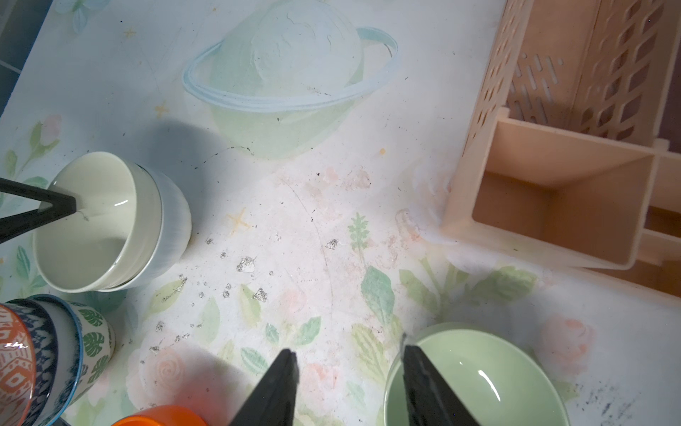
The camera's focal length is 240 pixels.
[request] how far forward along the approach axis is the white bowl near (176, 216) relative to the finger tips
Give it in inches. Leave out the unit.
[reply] 5.8
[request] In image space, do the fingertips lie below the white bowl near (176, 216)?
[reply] yes
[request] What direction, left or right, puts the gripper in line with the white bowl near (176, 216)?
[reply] left
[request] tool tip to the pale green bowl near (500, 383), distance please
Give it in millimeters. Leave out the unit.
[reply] 196
